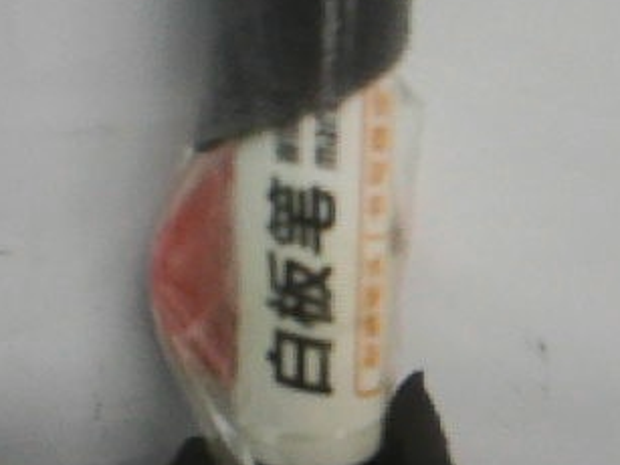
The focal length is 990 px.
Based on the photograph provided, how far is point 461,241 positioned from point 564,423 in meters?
0.032

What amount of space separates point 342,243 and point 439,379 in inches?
1.54

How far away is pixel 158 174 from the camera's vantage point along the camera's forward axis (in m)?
0.117

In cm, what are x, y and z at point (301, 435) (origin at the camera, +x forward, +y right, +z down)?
(10.4, -0.1, 2.1)

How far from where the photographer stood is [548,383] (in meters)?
0.132

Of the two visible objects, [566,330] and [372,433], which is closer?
[372,433]

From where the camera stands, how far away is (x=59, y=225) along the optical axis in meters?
0.119

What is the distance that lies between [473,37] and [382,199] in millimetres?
25

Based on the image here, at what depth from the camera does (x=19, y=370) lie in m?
0.127

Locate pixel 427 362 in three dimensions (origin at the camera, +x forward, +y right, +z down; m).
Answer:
(0.130, 0.015, 0.017)

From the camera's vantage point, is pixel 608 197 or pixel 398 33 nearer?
pixel 398 33

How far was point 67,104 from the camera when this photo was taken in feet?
0.372

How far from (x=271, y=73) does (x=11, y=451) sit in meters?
0.067

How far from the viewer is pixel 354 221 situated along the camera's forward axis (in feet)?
0.326

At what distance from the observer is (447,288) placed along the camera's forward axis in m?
0.126

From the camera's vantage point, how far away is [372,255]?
101 millimetres

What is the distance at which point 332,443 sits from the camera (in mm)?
104

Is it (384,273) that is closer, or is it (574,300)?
(384,273)

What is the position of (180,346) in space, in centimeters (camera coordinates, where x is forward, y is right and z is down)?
(11.2, -1.5, 1.3)
